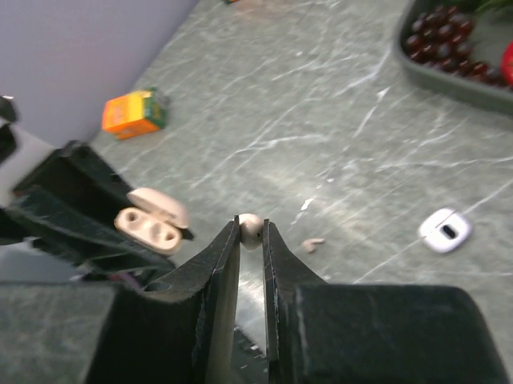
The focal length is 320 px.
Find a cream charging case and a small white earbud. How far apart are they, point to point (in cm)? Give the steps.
Cream charging case: at (152, 223), depth ≈ 25.4 cm
Small white earbud: at (252, 224), depth ≈ 14.9 cm
Offset in the image plane ≈ 8.4 cm
Depth offset = 25.4 - 14.9 = 10.5 cm
Straight-line distance = sqrt(offset in the image plane^2 + depth offset^2) = sqrt(8.4^2 + 10.5^2) = 13.4 cm
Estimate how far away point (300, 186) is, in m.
0.488
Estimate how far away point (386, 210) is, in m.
0.431
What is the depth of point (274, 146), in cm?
52.9
